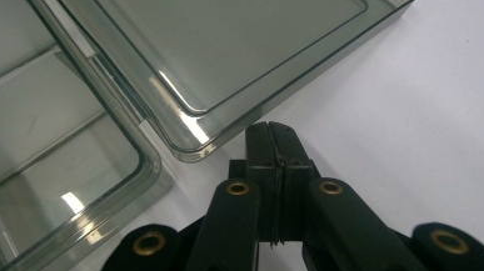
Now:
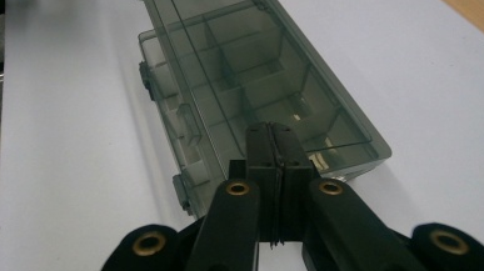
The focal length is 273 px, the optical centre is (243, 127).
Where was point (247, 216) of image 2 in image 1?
on the gripper
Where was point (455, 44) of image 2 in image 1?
out of view
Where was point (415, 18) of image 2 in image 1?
out of view
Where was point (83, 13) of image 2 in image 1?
out of view
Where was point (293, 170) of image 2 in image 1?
on the gripper
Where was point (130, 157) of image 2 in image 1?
out of view
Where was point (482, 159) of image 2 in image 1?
[400, 89]
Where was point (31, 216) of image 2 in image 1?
out of view
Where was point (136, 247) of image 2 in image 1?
on the gripper
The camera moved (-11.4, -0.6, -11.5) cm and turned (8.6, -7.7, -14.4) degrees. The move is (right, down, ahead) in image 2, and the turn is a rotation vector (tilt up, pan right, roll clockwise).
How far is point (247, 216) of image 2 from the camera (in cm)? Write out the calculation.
In image 1: it moves with the camera, so can't triangulate
Depth ≈ 6.1 cm
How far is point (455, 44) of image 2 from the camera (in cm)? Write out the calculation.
In image 1: out of view, so can't triangulate
Depth ≈ 29.3 cm
